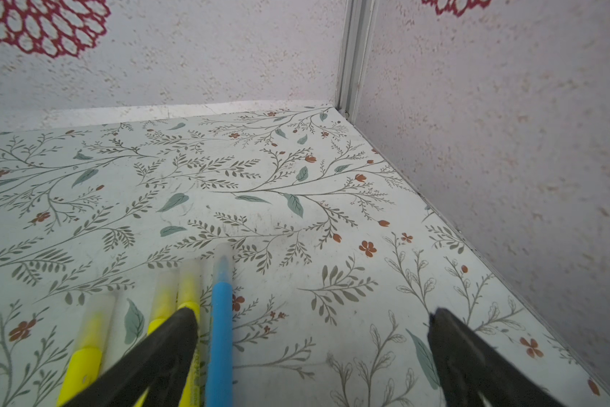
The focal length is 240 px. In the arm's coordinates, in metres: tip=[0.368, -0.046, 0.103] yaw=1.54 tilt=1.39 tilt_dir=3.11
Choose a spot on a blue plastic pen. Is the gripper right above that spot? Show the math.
Blue plastic pen: pixel (219, 382)
Going straight down, the gripper lands at: (308, 400)
Offset right in the picture ~ -0.054 m
Offset up in the picture ~ 0.003 m
Picture right, in the arm's axes = (cos(yaw), sin(yaw)) = (cos(1.54), sin(1.54)) = (0.031, 1.000)
Picture up, in the arm's axes = (-sin(yaw), cos(yaw)) = (-1.000, 0.031)
Move = offset right * picture right + offset up * picture up = -0.054 * (0.031, 1.000) + 0.003 * (-1.000, 0.031) = (-0.005, -0.054) m
Goal = tip + move = (0.368, -0.046) + (-0.005, -0.054) = (0.363, -0.100) m
Length of the move = sqrt((-0.005)**2 + (-0.054)**2) = 0.054 m
Lined up (within 0.02 m)? 0.054 >= 0.02, so no
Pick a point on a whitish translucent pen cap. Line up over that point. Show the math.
Whitish translucent pen cap: pixel (223, 265)
Going straight down, the gripper lands at: (308, 400)
Offset right in the picture ~ -0.073 m
Offset up in the picture ~ 0.076 m
Picture right, in the arm's axes = (cos(yaw), sin(yaw)) = (cos(1.54), sin(1.54)) = (0.031, 1.000)
Picture up, in the arm's axes = (-sin(yaw), cos(yaw)) = (-1.000, 0.031)
Move = offset right * picture right + offset up * picture up = -0.073 * (0.031, 1.000) + 0.076 * (-1.000, 0.031) = (-0.078, -0.071) m
Goal = tip + move = (0.368, -0.046) + (-0.078, -0.071) = (0.290, -0.117) m
Length of the move = sqrt((-0.078)**2 + (-0.071)**2) = 0.105 m
Lined up already (within 0.02 m)? 0.105 >= 0.02, so no
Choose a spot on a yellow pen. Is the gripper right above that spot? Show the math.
Yellow pen: pixel (88, 347)
Going straight down, the gripper lands at: (308, 400)
Offset right in the picture ~ -0.141 m
Offset up in the picture ~ 0.018 m
Picture right, in the arm's axes = (cos(yaw), sin(yaw)) = (cos(1.54), sin(1.54)) = (0.031, 1.000)
Picture up, in the arm's axes = (-sin(yaw), cos(yaw)) = (-1.000, 0.031)
Move = offset right * picture right + offset up * picture up = -0.141 * (0.031, 1.000) + 0.018 * (-1.000, 0.031) = (-0.022, -0.140) m
Goal = tip + move = (0.368, -0.046) + (-0.022, -0.140) = (0.346, -0.186) m
Length of the move = sqrt((-0.022)**2 + (-0.140)**2) = 0.142 m
Lined up (within 0.02 m)? 0.142 >= 0.02, so no
